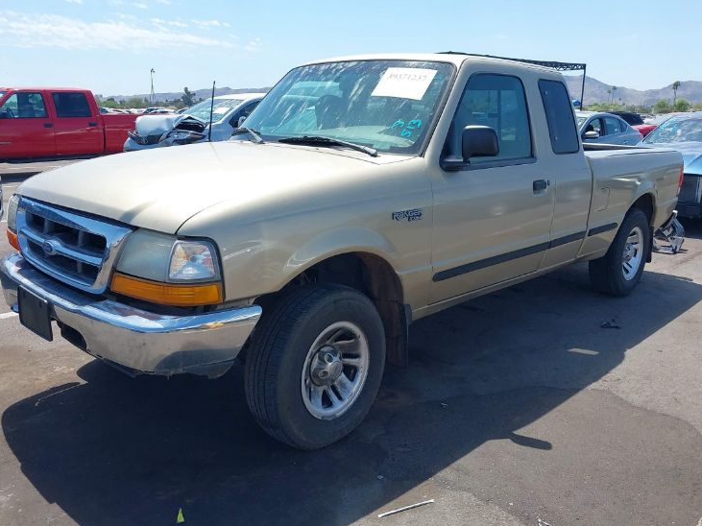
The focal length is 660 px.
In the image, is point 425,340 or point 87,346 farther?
point 425,340

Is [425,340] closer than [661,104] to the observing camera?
Yes

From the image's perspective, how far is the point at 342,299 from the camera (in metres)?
3.32

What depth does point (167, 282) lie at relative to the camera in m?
2.83

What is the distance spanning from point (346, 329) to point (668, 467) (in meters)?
1.78

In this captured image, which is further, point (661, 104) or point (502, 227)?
point (661, 104)

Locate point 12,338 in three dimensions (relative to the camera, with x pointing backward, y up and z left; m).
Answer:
(-4.81, -0.55, 2.47)

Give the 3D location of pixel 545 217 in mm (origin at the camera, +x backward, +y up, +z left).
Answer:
(-4738, 324, -1383)

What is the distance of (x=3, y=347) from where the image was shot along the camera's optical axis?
463 centimetres

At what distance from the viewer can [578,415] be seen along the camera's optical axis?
3.95 m

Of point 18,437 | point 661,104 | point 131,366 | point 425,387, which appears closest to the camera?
point 131,366

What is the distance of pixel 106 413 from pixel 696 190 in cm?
845

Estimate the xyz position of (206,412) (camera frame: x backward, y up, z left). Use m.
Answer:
(-3.79, -0.85, 0.82)

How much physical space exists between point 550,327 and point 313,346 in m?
2.82

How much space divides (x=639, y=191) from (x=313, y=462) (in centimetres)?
422

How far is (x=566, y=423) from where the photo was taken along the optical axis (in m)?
3.83

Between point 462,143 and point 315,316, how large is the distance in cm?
140

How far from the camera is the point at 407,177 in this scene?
3663mm

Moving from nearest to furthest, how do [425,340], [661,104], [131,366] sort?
[131,366] → [425,340] → [661,104]

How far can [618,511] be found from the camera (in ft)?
9.99

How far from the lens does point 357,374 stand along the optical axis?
142 inches

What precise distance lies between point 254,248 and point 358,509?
1.25 meters

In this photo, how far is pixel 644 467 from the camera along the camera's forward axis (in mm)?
3403
